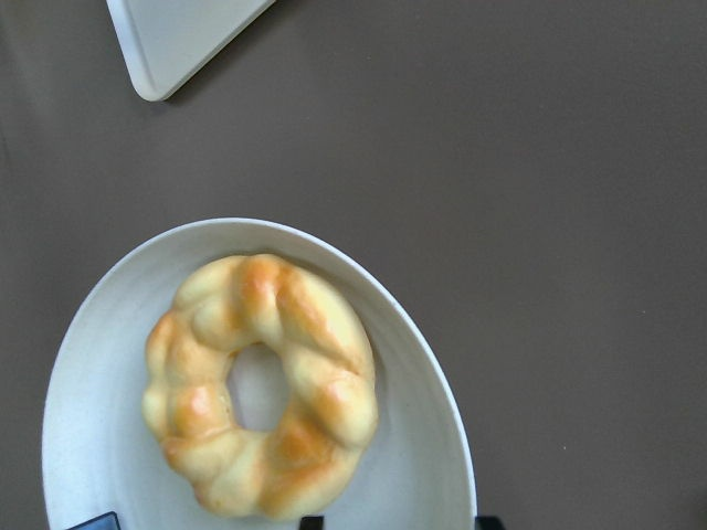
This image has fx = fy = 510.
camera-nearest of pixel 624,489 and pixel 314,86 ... Pixel 624,489
